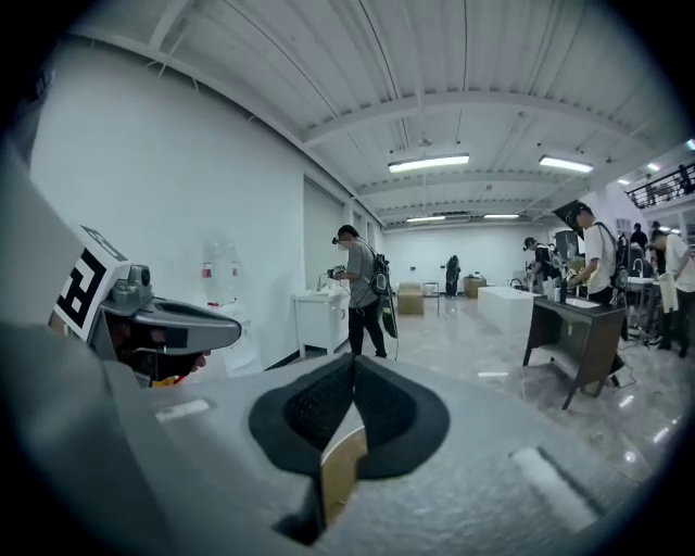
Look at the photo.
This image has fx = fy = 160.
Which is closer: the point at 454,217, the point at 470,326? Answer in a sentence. Of the two, the point at 454,217 and the point at 470,326, the one nearest the camera is the point at 470,326.
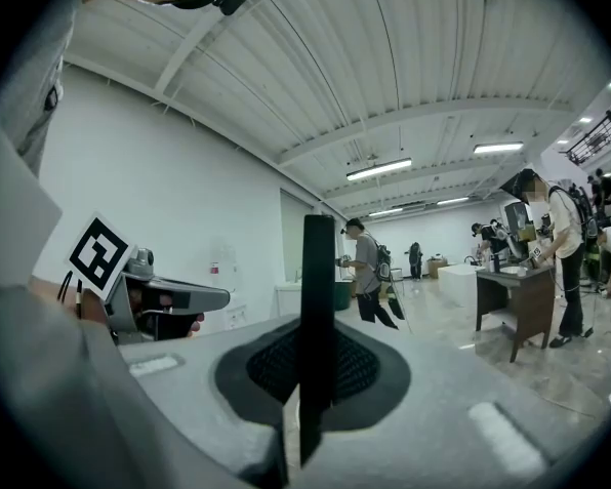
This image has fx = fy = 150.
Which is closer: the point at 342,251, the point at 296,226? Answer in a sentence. Of the two, the point at 342,251 and the point at 296,226, the one nearest the camera is the point at 296,226.
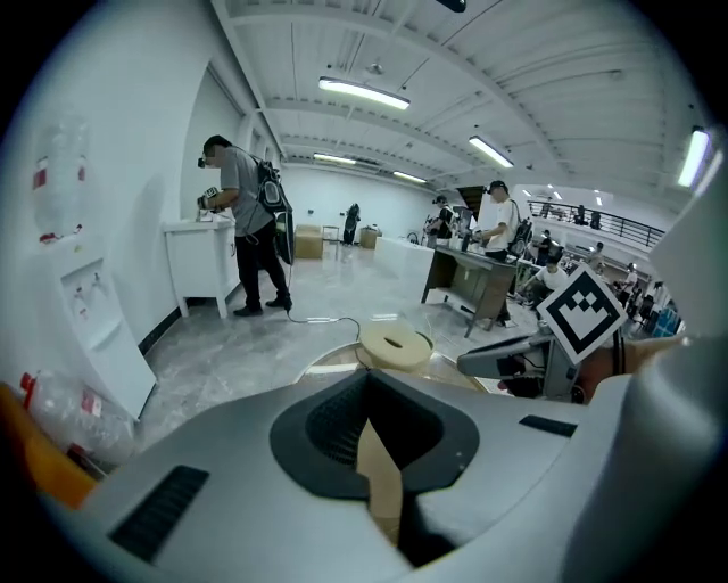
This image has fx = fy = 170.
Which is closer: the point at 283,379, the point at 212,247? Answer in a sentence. Of the two, the point at 283,379 and the point at 212,247, the one nearest the camera is the point at 283,379.
